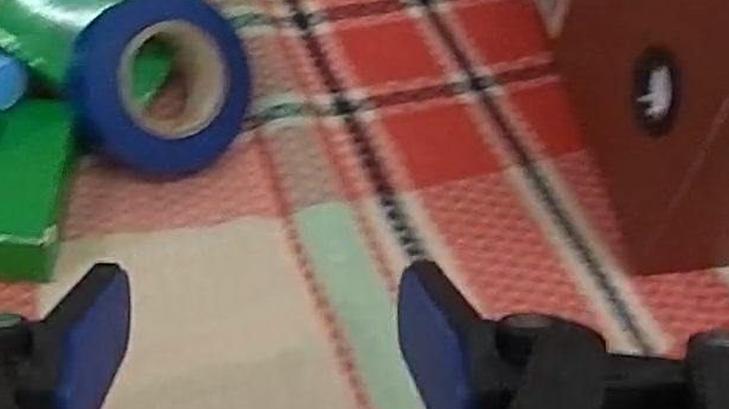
Cutting the print down the middle and keeping only the right piece, would you still have most of the blue tape roll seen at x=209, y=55?
No
Because of the blue tape roll, which side of the frame is the safe lane, left or right?
Right
